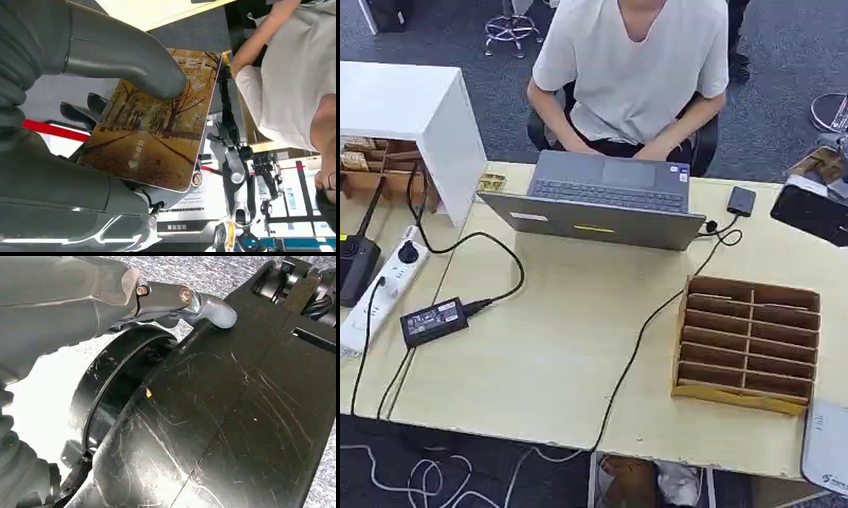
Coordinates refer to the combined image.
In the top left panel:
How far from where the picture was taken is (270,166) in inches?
150.40

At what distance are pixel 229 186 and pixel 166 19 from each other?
1479 mm

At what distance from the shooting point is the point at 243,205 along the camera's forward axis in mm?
1618

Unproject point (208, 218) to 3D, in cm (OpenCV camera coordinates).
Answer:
(120.4, 272.9, 658.3)

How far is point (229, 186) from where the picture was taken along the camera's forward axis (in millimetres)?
1736

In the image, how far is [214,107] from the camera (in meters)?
3.273

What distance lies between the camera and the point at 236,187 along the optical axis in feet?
5.499

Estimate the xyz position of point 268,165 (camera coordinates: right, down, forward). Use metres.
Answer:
(1.758, 0.679, 3.831)

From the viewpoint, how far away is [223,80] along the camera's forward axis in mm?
2172

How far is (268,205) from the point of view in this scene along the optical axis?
3.871 metres

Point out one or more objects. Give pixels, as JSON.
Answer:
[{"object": "card", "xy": [156, 123]}]

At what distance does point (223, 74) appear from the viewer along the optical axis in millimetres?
2169

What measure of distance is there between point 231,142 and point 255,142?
25.58 inches
